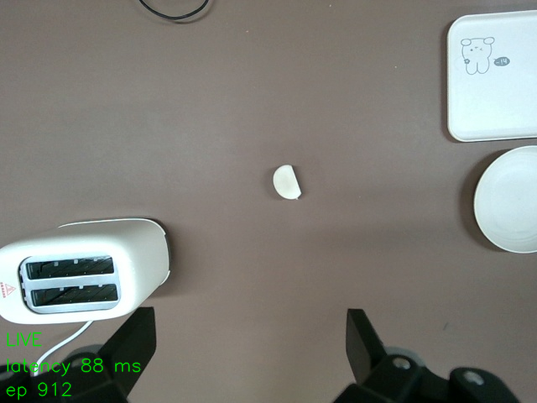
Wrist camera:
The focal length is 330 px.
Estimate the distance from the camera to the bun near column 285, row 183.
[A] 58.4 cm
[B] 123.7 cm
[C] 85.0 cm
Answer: A
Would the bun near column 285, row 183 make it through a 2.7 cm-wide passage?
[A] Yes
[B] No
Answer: B
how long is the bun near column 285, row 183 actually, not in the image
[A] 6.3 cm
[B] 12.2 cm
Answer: A
